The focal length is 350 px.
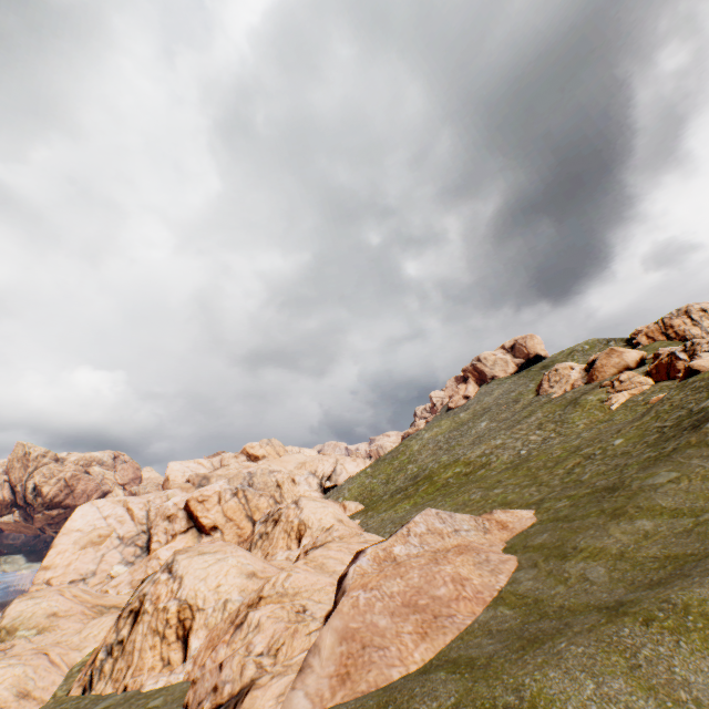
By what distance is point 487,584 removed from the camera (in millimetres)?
11609

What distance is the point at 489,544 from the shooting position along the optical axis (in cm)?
1631

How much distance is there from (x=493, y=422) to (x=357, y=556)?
221ft

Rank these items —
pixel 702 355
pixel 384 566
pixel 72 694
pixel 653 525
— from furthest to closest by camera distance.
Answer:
pixel 702 355 → pixel 72 694 → pixel 384 566 → pixel 653 525

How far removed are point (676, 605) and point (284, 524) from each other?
34.8 meters

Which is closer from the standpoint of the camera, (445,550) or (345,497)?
(445,550)

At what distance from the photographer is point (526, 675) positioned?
5.54 m

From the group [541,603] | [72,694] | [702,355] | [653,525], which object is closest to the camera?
[541,603]

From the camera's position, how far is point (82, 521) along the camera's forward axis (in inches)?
2891

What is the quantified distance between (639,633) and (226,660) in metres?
12.3

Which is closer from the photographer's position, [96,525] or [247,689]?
[247,689]

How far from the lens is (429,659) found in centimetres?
850

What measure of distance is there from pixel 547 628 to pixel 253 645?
995cm

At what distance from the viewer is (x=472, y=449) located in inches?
2470

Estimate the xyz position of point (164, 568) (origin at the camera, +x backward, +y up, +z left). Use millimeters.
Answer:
(-23422, -14163, 12553)

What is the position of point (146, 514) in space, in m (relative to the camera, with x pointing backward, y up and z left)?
(-76.25, -34.43, 44.68)

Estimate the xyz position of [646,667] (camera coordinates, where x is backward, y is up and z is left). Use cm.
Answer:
(-489, -431, -402)

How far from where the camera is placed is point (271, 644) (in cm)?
1216

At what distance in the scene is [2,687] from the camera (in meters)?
20.2

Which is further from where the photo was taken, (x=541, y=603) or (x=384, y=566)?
(x=384, y=566)

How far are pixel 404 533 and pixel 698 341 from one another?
54.3 meters

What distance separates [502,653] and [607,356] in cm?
7043

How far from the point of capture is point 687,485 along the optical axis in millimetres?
12930
